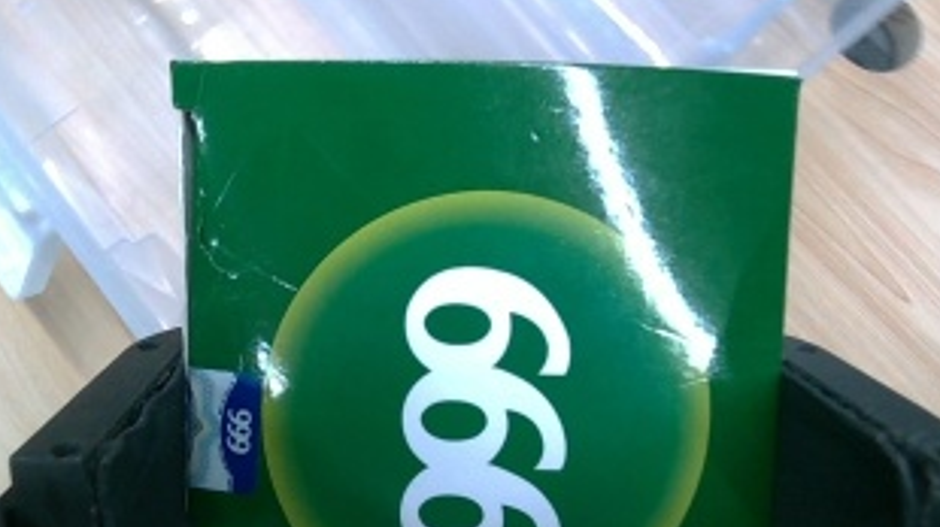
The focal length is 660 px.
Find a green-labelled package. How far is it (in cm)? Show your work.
Location: (489, 234)
Edges: (192, 372), (777, 372)
Size in the image = 777 - 192 = 585 px
Physical size ≈ 7.2 cm
Depth = focal length * physical size / size in the image = 660 * 7.2 / 585 = 8.1 cm
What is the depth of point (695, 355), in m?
0.079
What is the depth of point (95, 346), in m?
0.307
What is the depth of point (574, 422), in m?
0.080
